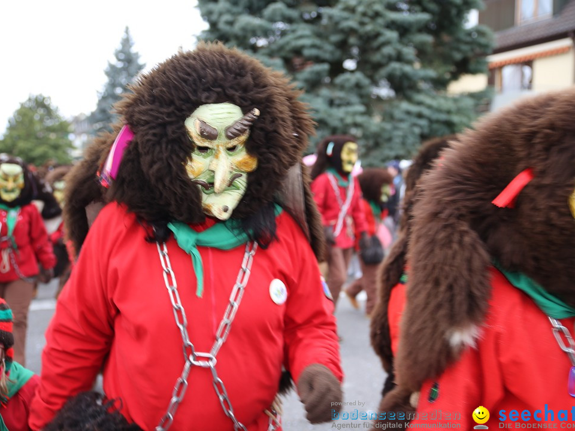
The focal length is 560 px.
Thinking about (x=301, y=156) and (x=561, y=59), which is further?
(x=561, y=59)

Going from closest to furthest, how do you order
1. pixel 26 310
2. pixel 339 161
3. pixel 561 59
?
pixel 26 310 < pixel 339 161 < pixel 561 59

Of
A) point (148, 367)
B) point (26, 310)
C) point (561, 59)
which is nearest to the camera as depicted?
point (148, 367)

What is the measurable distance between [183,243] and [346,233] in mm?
4658

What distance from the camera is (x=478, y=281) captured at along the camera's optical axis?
5.03 feet

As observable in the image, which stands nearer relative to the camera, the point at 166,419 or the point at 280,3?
the point at 166,419

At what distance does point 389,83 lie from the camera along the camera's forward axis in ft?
40.5

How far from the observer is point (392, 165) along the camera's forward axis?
459 inches

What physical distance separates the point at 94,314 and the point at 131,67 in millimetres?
22679

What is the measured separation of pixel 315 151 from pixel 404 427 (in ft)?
33.3

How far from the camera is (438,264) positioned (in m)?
1.57

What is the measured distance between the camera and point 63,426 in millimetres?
1703

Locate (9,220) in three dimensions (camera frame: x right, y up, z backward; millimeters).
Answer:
(-2344, -43, -4749)

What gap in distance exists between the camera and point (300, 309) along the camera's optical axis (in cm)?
191

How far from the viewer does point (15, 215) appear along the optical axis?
480 cm

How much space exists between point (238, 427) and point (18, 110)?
40.0m

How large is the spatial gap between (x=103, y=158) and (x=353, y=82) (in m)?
10.2

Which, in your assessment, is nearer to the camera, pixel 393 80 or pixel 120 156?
pixel 120 156

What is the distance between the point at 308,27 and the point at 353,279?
5.79 metres

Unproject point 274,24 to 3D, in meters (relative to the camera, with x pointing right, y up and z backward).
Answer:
(-0.28, 4.12, -12.09)

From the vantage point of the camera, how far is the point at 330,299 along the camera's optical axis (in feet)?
6.64

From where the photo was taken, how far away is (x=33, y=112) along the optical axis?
121 ft

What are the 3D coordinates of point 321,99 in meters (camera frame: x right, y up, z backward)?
(0.71, 2.40, -11.59)
